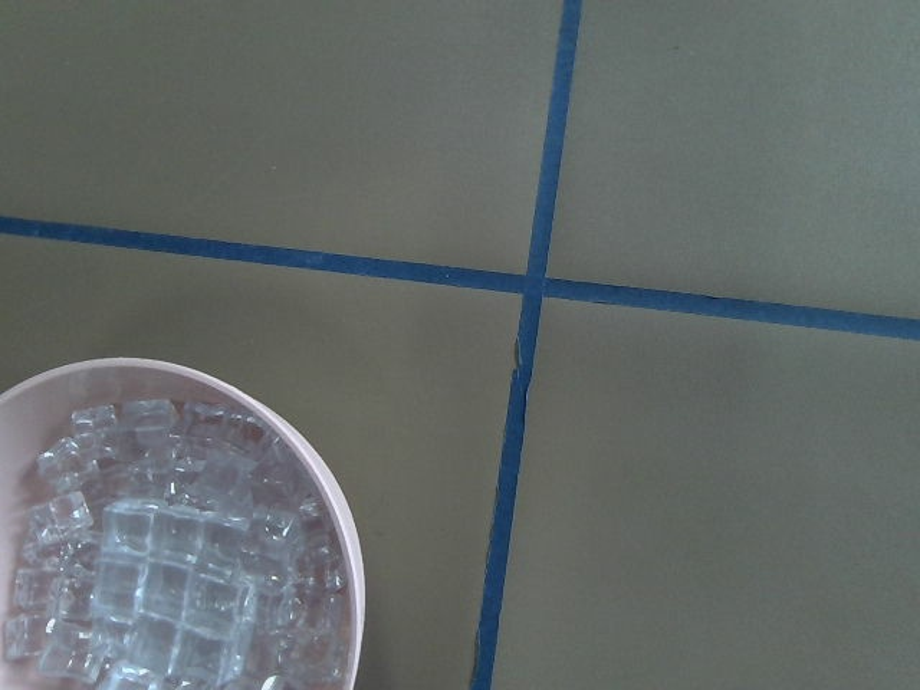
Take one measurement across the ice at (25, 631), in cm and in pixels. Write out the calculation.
True size ~ 1.9 cm
Opposite edges: (25, 614), (25, 656)
Apparent size = 656 - 614 = 42 px
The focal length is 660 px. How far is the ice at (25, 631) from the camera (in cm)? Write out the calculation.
Depth = focal length * true size / apparent size = 660 * 1.9 / 42 = 29.9 cm
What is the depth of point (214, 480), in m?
0.31
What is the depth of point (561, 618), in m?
0.34
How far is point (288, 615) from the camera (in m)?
0.31
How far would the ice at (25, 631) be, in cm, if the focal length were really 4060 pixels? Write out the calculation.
Depth = focal length * true size / apparent size = 4060 * 1.9 / 42 = 183.7 cm
